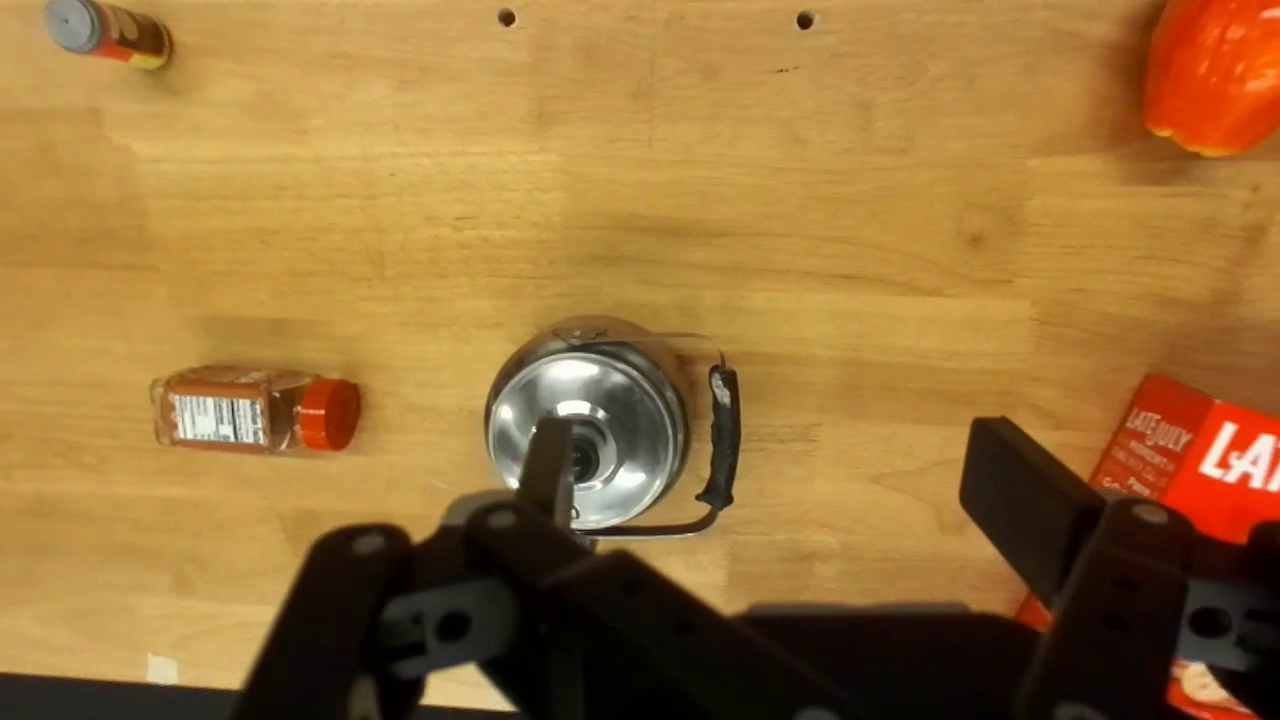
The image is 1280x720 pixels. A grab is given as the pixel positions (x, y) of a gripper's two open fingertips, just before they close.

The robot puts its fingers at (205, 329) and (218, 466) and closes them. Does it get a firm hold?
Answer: Yes

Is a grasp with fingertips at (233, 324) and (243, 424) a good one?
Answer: No

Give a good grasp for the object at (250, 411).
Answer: [[240, 464], [275, 340]]

